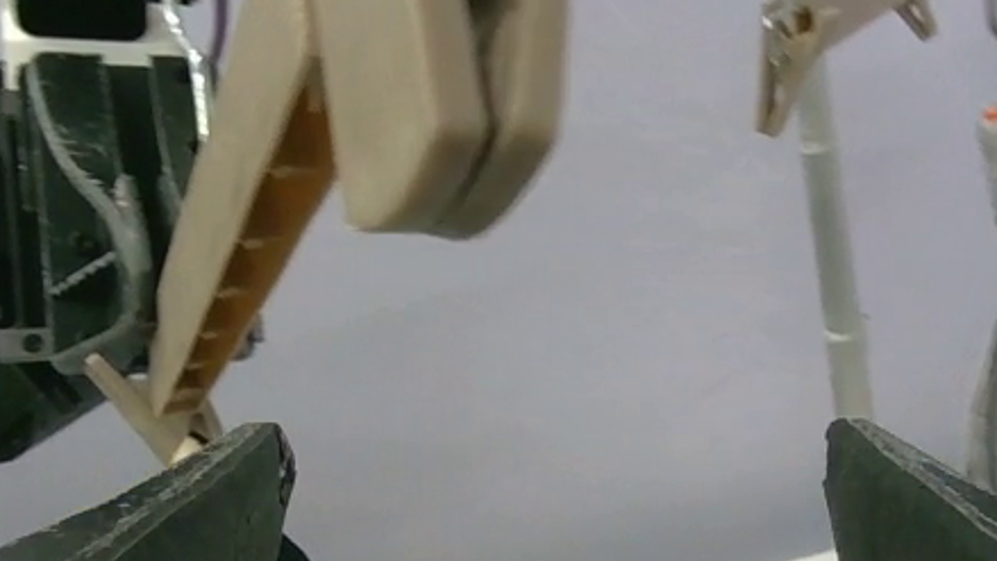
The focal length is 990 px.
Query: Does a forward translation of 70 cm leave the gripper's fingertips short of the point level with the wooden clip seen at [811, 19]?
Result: nope
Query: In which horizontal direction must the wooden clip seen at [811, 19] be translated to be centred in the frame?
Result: left
